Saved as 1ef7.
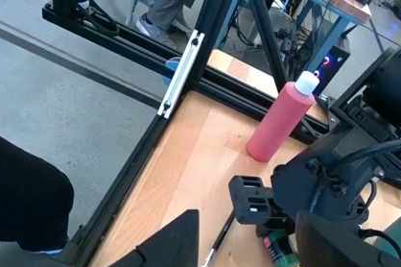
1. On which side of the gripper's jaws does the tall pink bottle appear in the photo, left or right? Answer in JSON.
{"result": "right"}
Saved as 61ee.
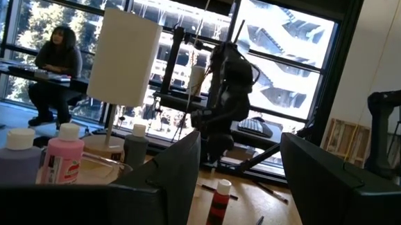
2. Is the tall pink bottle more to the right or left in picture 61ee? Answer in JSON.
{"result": "left"}
